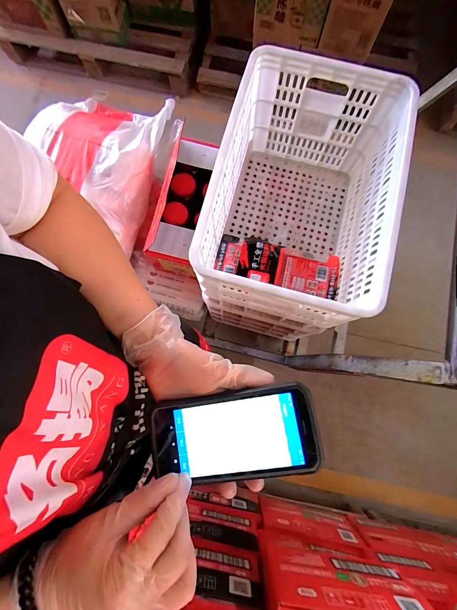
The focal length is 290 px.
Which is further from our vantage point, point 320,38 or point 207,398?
point 320,38

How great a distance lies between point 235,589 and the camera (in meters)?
0.62

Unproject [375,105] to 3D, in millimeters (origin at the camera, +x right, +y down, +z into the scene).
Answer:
(358, -485, 703)

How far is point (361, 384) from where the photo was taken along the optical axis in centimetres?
126.2

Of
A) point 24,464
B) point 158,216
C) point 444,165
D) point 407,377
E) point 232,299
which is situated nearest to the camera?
point 24,464

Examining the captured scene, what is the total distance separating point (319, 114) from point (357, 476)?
131.9cm

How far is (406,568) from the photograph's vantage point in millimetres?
809

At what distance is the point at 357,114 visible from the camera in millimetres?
725

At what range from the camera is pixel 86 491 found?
9.86 inches

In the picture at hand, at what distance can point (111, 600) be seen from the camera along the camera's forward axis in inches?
7.74

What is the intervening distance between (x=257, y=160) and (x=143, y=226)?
0.41 m

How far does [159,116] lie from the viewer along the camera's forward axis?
931mm

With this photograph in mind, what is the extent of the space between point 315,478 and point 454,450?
614 mm

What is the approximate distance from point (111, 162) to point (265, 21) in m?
1.05

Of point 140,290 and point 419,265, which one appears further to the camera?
point 419,265

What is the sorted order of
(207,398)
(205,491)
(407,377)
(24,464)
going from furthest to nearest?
(205,491) → (407,377) → (207,398) → (24,464)

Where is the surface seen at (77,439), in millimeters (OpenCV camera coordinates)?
(-121, 108, 232)

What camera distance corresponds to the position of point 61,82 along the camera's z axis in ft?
4.94

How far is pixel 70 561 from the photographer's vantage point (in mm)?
217

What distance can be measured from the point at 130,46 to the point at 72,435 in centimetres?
182.1

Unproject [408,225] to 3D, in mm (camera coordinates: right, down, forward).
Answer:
(971, -429, 1555)

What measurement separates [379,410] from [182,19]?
2067 mm
